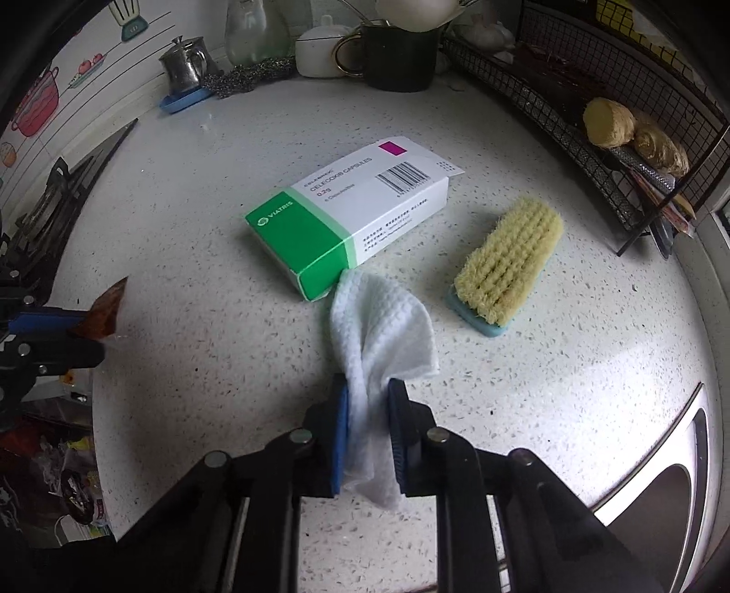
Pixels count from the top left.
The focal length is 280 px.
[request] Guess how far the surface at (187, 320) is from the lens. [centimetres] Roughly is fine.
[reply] 14 centimetres
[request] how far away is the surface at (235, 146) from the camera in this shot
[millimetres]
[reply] 210 millimetres
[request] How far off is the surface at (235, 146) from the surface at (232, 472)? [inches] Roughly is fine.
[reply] 10 inches
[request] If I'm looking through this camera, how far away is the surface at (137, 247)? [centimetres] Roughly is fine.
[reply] 17 centimetres
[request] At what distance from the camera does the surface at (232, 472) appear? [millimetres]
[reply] 65 millimetres
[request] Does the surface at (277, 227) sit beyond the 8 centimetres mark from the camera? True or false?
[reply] true
